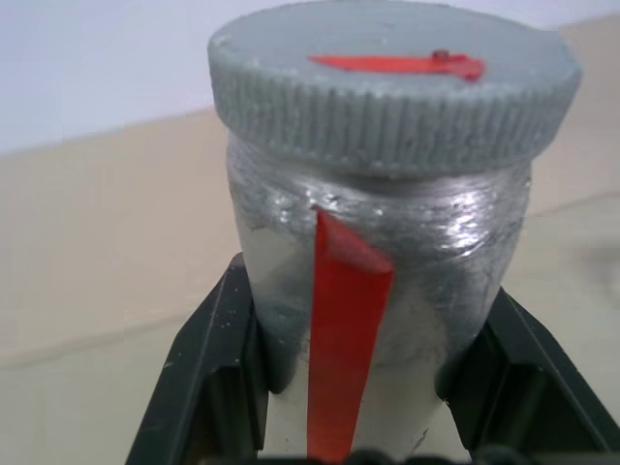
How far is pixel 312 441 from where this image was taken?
7.4cm

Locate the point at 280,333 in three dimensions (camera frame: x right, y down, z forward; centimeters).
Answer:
(-0.5, 1.7, 6.3)

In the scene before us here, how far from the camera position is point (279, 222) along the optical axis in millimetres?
57

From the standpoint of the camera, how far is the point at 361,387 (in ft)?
0.207

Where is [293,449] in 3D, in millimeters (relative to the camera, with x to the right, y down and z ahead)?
(-4, 47, 83)

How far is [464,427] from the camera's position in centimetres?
7.1

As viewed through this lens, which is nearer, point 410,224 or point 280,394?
point 410,224

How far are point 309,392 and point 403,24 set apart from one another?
0.212 feet

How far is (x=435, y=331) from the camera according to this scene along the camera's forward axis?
0.059 meters

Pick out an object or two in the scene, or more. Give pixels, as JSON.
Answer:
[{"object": "lid", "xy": [392, 81]}, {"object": "jar", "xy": [377, 292]}]

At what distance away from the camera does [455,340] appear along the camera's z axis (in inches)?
2.45

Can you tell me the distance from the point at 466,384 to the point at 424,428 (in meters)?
0.018

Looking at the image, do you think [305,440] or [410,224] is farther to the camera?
[305,440]

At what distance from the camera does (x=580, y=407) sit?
0.187 feet

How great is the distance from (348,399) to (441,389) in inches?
0.75

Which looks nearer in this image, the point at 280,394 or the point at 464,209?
the point at 464,209

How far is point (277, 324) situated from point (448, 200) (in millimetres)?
33

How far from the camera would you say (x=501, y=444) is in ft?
0.216
